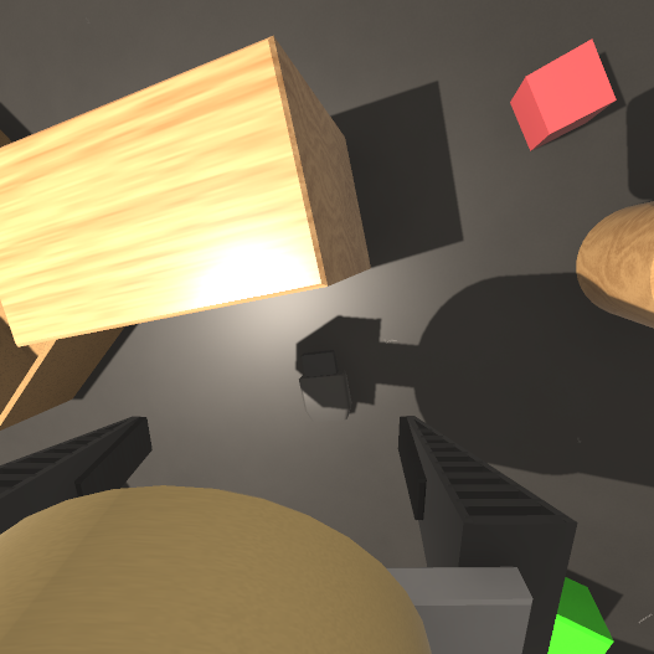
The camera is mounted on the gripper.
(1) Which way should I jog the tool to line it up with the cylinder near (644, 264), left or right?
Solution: right
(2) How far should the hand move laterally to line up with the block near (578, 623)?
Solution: 11.7 cm right
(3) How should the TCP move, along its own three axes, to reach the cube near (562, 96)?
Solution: 9.3 cm right / 10.6 cm up / 2.6 cm forward
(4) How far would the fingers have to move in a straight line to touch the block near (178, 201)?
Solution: 7.5 cm
